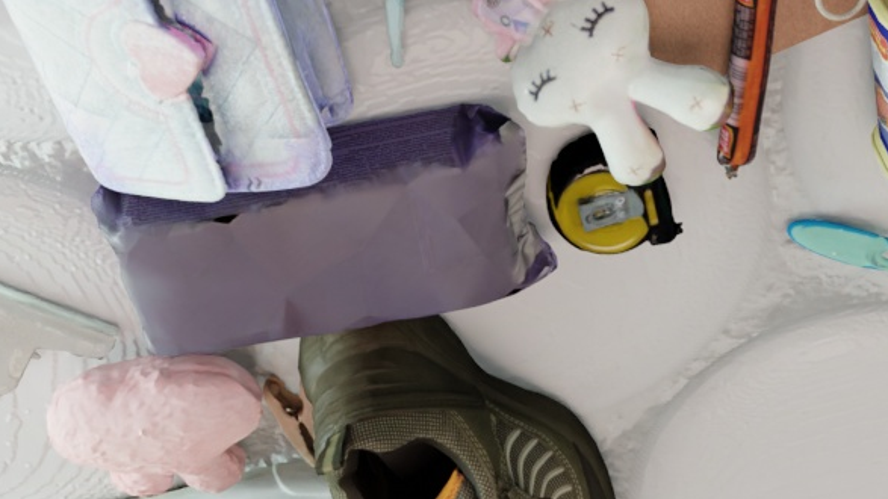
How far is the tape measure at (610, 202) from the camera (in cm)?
67.2
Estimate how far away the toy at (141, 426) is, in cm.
71.6
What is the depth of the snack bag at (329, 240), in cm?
65.5
